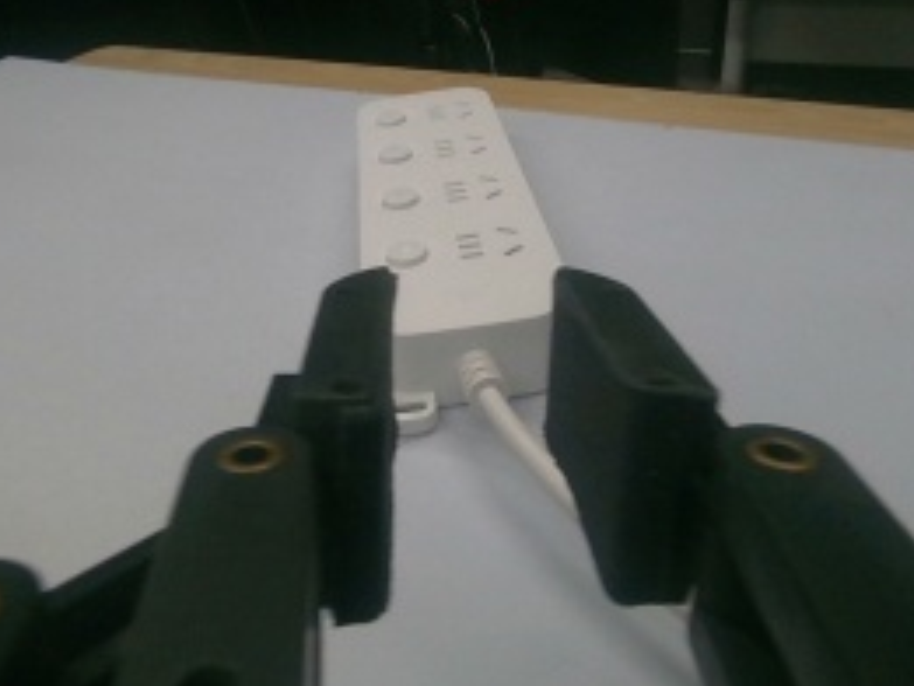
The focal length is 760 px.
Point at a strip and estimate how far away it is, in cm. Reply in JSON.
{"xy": [446, 222], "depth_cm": 28.3}
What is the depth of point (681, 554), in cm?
8.0
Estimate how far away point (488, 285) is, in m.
0.24
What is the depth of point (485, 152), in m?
0.33
